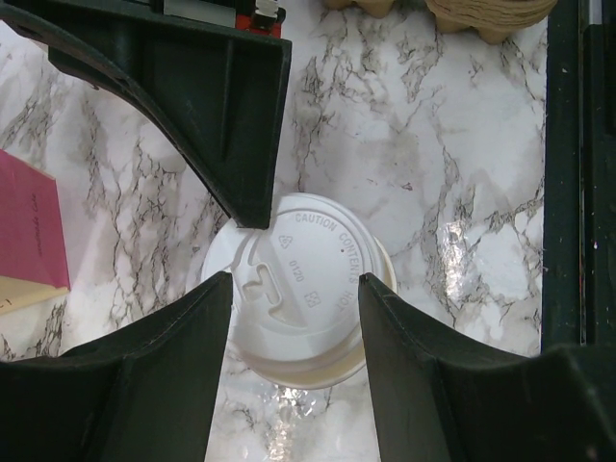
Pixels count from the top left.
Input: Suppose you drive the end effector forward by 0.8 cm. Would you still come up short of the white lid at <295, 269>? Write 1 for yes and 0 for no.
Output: 1
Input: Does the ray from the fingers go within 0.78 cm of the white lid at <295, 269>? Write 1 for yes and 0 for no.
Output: 0
